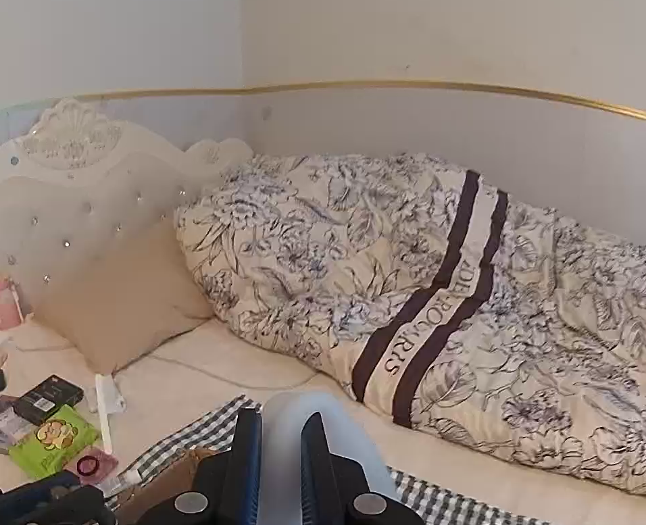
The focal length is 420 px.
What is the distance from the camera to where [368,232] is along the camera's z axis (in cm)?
94.6

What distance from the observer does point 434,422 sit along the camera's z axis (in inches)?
23.68

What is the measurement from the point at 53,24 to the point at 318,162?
1.001 m

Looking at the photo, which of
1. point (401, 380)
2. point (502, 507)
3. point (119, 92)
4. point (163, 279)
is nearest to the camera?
point (502, 507)

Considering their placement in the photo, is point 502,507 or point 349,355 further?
point 349,355

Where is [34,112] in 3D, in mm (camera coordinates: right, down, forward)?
(-846, -491, 987)

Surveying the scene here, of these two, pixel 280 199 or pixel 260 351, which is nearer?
pixel 260 351

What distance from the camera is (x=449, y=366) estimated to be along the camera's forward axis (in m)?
0.665

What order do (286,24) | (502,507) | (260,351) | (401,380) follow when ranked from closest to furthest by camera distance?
(502,507)
(401,380)
(260,351)
(286,24)

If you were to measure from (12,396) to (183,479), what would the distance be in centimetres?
49.9

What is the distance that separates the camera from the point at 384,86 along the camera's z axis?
1364 mm

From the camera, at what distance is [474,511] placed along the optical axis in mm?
443

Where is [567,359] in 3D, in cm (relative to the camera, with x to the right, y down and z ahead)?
(46.0, 16.3, 66.5)

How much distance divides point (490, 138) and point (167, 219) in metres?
1.000

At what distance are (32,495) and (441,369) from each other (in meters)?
0.626

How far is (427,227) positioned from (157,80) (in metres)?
1.122

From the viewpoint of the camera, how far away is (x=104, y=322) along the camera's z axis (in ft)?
2.589

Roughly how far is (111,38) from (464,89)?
3.912ft

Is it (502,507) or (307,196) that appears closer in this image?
(502,507)

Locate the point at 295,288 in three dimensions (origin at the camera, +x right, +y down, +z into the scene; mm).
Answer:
(-58, 54, 885)

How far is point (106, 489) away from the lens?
0.439 meters

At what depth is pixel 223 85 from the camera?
161.8 centimetres

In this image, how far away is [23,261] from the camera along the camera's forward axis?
3.072 feet
